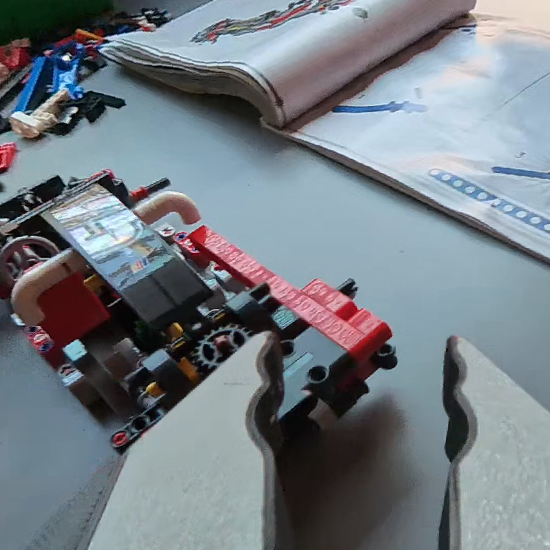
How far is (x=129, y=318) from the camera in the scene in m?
0.22

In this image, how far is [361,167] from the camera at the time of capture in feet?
1.09

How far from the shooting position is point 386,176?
12.43 inches

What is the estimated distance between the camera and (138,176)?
39.8 cm

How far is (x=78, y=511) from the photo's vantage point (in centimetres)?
8.2

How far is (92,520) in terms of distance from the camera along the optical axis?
0.08 meters

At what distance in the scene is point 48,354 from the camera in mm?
256

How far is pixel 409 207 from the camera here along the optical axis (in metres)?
0.30

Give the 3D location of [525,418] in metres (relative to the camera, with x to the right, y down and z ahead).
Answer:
(0.046, 0.027, 0.094)

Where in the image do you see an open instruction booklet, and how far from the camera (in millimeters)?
[526,120], 324 millimeters
